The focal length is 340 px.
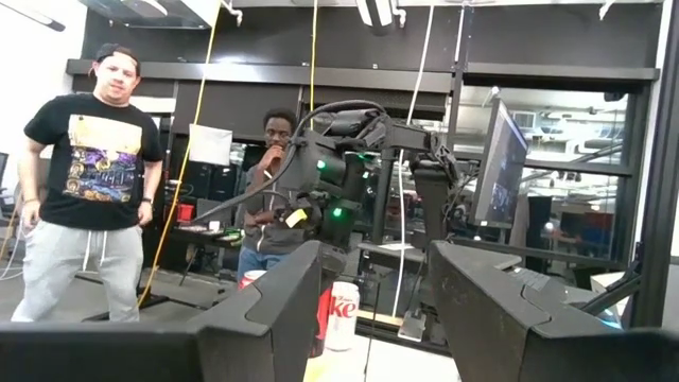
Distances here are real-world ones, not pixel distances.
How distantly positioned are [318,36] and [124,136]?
242.7 centimetres

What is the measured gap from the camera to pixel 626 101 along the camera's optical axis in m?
2.914

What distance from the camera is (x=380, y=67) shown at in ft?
10.828

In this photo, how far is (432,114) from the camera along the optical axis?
3246 millimetres

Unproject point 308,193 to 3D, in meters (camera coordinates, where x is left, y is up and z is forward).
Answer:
(0.044, 0.002, 0.444)

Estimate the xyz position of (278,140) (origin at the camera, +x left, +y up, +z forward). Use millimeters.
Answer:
(381, 323, 2042)

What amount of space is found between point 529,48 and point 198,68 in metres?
3.383

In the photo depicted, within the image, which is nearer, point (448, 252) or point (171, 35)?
point (448, 252)

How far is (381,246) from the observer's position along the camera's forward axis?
4.199 feet

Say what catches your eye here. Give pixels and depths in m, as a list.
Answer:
- table (384, 362): 0.645 m

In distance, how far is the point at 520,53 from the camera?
117.32 inches

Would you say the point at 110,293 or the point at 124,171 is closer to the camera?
the point at 124,171

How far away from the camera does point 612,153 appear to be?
2.953 m

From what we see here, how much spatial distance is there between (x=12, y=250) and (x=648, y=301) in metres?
4.753

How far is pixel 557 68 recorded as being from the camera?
2860 mm

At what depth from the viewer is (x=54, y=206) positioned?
1.530 m

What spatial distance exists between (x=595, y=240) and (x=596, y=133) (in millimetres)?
955

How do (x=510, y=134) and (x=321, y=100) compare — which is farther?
(x=321, y=100)
